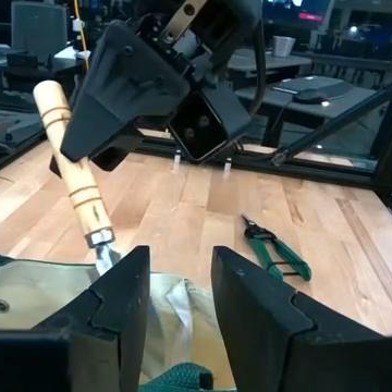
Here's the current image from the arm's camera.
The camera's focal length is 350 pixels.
Prompt: How far does the arm still need to advance before the fingertips are even with the wooden-handled trowel at pixel [74, 168] in millimetres? Use a full sentence.
Response: Only counting the approach direction, the wooden-handled trowel at pixel [74, 168] is forward of the fingertip plane by 85 millimeters.

Prompt: Give me the in-plane correction for aiming the gripper at the wooden-handled trowel at pixel [74, 168]. (Unit: millimetres) Use a full sentence.
Response: Lining the jaws up with the wooden-handled trowel at pixel [74, 168] requires a translation of 49 millimeters to the left and 7 millimeters up.

